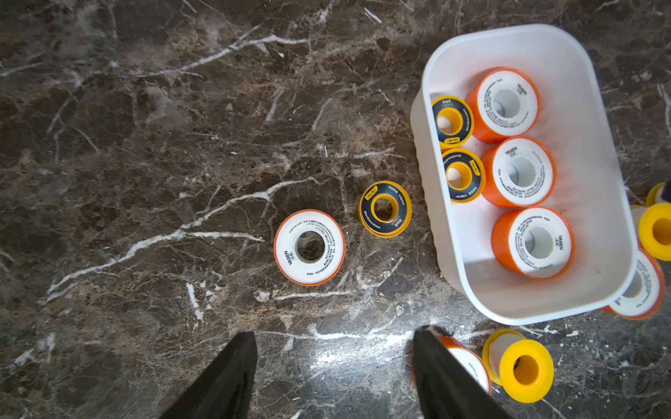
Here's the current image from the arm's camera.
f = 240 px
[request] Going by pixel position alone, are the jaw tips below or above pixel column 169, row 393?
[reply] In the picture, the jaw tips are above pixel column 169, row 393.
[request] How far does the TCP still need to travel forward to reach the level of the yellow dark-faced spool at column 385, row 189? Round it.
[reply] 0.17 m more.
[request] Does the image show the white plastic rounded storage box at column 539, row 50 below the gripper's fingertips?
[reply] No.
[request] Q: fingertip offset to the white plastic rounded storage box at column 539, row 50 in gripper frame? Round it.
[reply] To get to the white plastic rounded storage box at column 539, row 50: 0.21 m to the right, 0.12 m up and 0.22 m forward.
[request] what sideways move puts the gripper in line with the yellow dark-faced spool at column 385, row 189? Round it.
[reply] My estimate is 0.06 m to the right.
